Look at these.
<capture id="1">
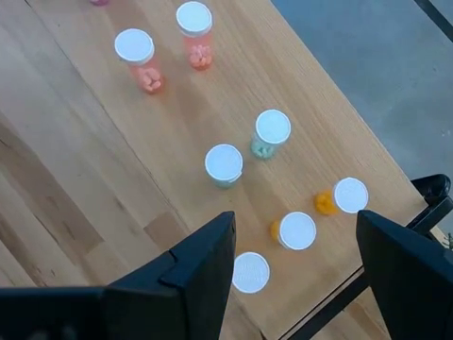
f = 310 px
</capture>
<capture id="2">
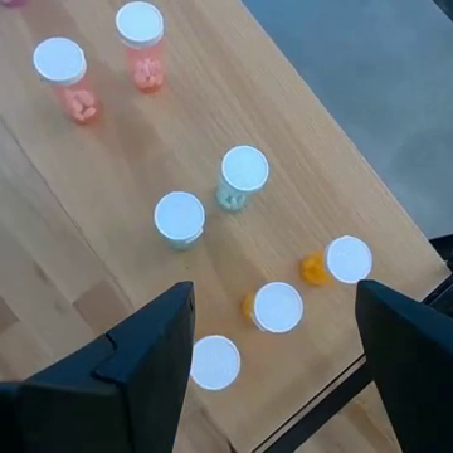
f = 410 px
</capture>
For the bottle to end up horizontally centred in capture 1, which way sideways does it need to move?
right
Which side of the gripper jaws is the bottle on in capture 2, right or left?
left
